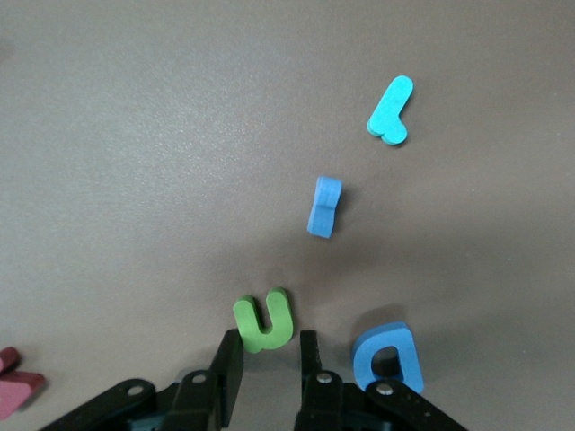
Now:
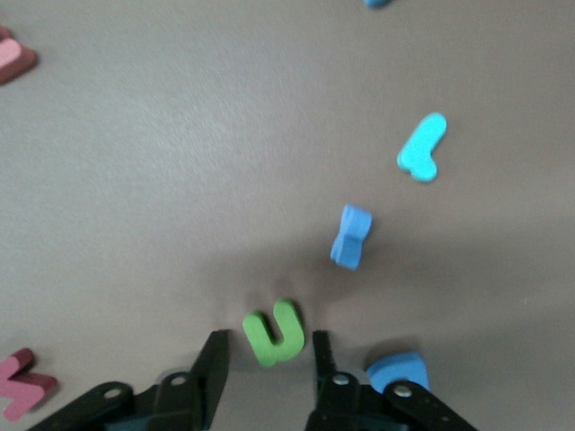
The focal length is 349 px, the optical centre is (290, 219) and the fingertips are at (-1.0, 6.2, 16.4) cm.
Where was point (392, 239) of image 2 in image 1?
[367, 207]
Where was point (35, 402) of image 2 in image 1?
[23, 400]
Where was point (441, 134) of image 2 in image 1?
[409, 96]
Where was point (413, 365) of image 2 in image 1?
[400, 333]
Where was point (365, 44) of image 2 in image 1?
[325, 12]
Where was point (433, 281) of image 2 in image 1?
[413, 247]
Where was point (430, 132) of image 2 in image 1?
[398, 95]
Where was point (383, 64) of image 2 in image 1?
[345, 30]
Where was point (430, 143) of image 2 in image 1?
[399, 106]
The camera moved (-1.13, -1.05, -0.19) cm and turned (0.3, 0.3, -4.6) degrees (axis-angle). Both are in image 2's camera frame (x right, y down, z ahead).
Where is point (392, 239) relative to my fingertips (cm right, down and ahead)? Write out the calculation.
Same point in image 1: (367, 207)
Lens distortion: small
Corrected for the turn = (367, 207) rotated by (-0.3, -0.3, 4.6) degrees = (366, 215)
Shift in x = 366 - 392 = -26 px
Pixels from centre = 366 - 290 = 76 px
Depth = (focal length * move right - pixels from centre * move ahead) / shift = (349 * (-1.13) - 76 * (-0.19)) / (-26) = (-394.37 - (-14.44)) / (-26) = -379.93 / (-26) = 14.6 cm
Right of the camera = (x - centre x) * depth / focal length = (392 - 290) * 14.6 / 349 = 4.3 cm
Down from the camera = (y - centre y) * depth / focal length = (239 - 219) * 14.6 / 349 = 0.8 cm
Offset = (right, down, depth) - fingertips = (4.3, 0.8, 14.6) - (-1.0, 6.2, 16.4) = (5.3, -5.4, -1.8) cm
Between the fingers? no
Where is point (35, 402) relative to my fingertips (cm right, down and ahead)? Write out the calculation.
Same point in image 1: (23, 400)
Lens distortion: small
Corrected for the turn = (23, 400) rotated by (-0.3, -0.3, 4.6) degrees = (6, 381)
Shift in x = 6 - 35 = -29 px
Pixels from centre = 6 - 290 = -284 px
Depth = (focal length * move right - pixels from centre * move ahead) / shift = (349 * (-1.13) - (-284) * (-0.19)) / (-29) = (-394.37 - 53.96) / (-29) = -448.33 / (-29) = 15.5 cm
Right of the camera = (x - centre x) * depth / focal length = (35 - 290) * 15.5 / 349 = -11.3 cm
Down from the camera = (y - centre y) * depth / focal length = (402 - 219) * 15.5 / 349 = 8.1 cm
Offset = (right, down, depth) - fingertips = (-11.3, 8.1, 15.5) - (-1.0, 6.2, 16.4) = (-10.3, 1.9, -0.9) cm
Between the fingers? no
